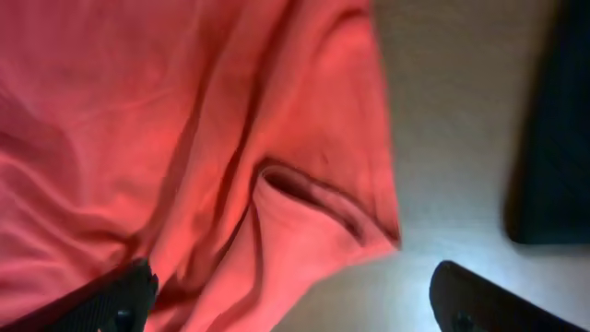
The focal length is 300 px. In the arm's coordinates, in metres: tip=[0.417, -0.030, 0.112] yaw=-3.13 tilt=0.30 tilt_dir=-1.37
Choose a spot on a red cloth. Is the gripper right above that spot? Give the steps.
Red cloth: at (181, 101)
Going straight down, the gripper lands at: (302, 194)
Offset right in the image ≈ -0.086 m
Offset up in the image ≈ 0.063 m
Image right, in the arm's axes = (cos(yaw), sin(yaw)) = (cos(-3.13), sin(-3.13)) = (-1.000, -0.012)
Image up, in the arm's axes = (-sin(yaw), cos(yaw)) = (0.012, -1.000)
Move = offset right × image right + offset up × image up = -0.086 × (-1.000, -0.012) + 0.063 × (0.012, -1.000) = (0.087, -0.062) m
Goal = tip + move = (0.417, -0.030) + (0.087, -0.062) = (0.504, -0.092) m
Length of the move = √(0.087² + (-0.062)²) = 0.107 m
Lined up (within 0.02 m)? 0.107 ≥ 0.02, so no
